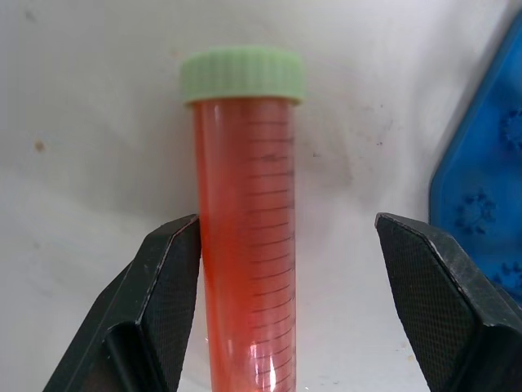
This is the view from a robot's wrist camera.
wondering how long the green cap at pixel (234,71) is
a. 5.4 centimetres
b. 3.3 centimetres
b.
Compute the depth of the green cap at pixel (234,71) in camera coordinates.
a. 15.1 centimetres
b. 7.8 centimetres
b.
